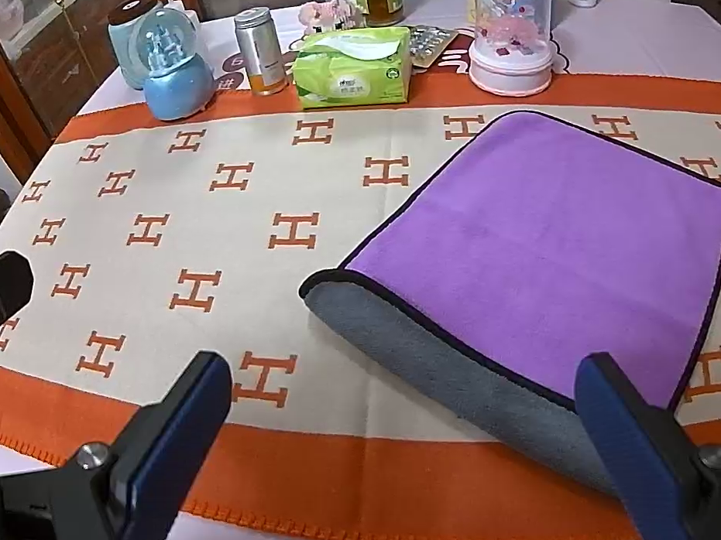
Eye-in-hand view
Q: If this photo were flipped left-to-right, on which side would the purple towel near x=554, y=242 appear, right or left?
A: Left
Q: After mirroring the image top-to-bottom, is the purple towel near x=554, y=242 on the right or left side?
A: Right
